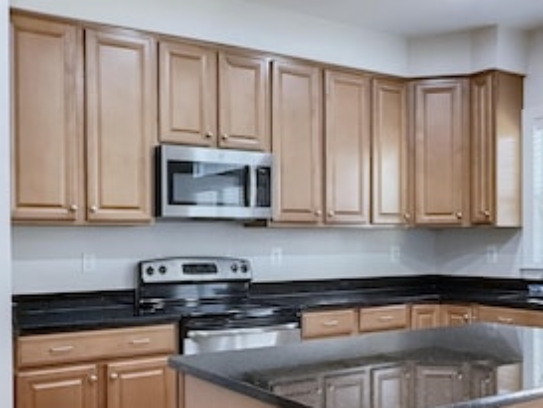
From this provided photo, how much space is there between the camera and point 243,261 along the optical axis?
4.38 metres

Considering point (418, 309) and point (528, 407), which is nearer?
point (528, 407)

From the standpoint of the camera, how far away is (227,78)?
413 centimetres

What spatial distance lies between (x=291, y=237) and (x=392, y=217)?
2.57 ft

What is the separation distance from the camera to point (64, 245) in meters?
3.77

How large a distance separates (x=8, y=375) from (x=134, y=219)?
1.11 meters

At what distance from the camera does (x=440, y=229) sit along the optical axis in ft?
17.9

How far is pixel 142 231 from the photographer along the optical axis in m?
4.04

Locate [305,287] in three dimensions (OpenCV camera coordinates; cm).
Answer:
(25, 63, 477)

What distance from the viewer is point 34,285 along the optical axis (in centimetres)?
367

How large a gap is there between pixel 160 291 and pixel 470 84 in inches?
109

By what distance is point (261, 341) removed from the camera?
373 cm

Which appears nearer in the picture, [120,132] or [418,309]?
[120,132]

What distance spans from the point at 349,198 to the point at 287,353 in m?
2.64

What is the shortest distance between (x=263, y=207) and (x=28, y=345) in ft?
5.59

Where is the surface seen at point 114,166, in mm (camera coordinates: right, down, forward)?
(-876, -202, 3625)

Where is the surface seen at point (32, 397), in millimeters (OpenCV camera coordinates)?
(-1147, 930, 3037)

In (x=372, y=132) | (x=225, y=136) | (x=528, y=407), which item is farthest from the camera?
(x=372, y=132)

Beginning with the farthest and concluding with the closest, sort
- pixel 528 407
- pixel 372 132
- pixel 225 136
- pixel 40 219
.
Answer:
pixel 372 132 → pixel 225 136 → pixel 40 219 → pixel 528 407

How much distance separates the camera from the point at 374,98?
485 centimetres

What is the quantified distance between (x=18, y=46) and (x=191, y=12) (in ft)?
3.65

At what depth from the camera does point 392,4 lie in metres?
4.38

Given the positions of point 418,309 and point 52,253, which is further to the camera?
point 418,309
